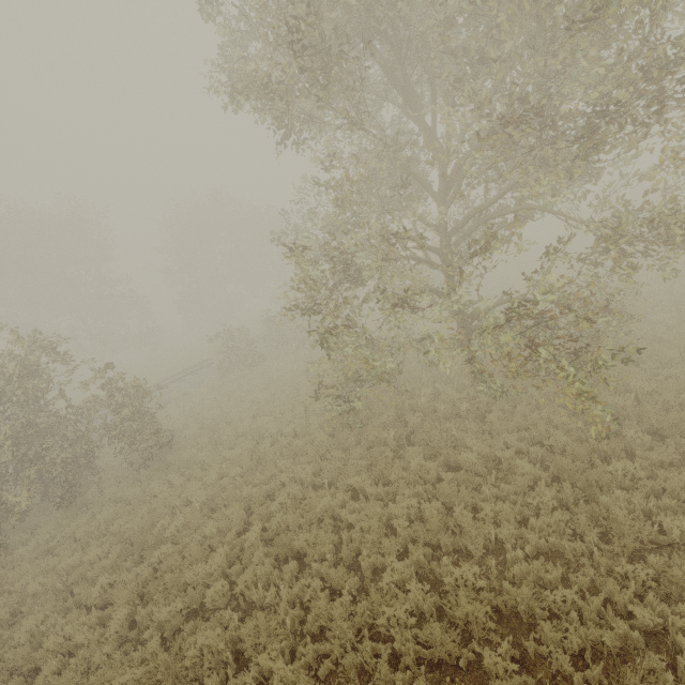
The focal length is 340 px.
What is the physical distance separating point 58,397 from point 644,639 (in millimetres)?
16131

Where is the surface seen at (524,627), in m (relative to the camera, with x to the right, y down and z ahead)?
(2.90, 4.53, 5.43)

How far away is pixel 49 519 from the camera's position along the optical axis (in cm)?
1165

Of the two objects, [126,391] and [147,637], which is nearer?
[147,637]

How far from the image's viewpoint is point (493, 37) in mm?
7012

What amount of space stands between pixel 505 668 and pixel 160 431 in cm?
1289

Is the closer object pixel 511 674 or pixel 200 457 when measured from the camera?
pixel 511 674

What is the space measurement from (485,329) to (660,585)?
4.93 m

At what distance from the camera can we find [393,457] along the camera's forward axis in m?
10.2

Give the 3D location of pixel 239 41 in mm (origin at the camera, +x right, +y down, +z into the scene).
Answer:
(-2552, -7443, 8461)

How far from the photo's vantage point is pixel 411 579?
6.49 metres

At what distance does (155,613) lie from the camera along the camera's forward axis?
704 cm

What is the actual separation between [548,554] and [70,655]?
1009 centimetres

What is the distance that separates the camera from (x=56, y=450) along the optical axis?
38.1 ft

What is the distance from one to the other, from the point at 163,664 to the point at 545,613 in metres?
6.55

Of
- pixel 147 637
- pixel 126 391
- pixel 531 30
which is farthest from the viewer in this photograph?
pixel 126 391

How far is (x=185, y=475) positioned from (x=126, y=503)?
213 cm

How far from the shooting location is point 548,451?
8656 mm

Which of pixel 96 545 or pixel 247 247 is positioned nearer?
pixel 96 545

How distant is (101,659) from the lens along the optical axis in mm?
6945

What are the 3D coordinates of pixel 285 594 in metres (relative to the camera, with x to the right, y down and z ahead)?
(-1.14, 5.04, 6.84)

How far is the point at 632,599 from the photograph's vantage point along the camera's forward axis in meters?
5.20

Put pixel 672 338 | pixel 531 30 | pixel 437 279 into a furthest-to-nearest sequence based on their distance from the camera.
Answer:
1. pixel 437 279
2. pixel 672 338
3. pixel 531 30
